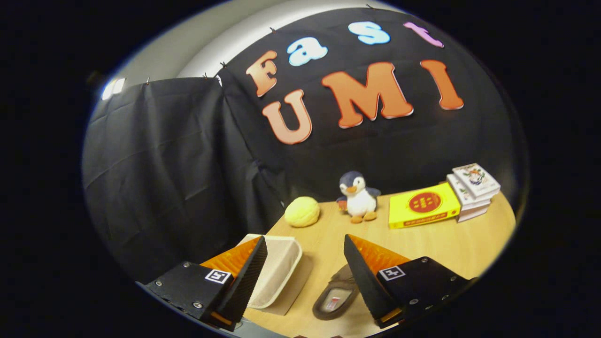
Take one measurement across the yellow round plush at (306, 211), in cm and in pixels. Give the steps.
True size ≈ 15.0 cm
Edge pixels: (285, 211), (319, 211)
Size in the image = 319 − 285 = 34 px
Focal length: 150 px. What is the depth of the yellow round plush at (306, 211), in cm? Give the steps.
Depth = focal length × true size / size in the image = 150 × 15.0 / 34 = 66.2 cm
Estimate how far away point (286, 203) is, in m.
1.160
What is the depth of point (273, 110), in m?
0.861
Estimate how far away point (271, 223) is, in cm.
112.2
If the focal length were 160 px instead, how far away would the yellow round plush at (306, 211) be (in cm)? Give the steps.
Depth = focal length × true size / size in the image = 160 × 15.0 / 34 = 70.6 cm
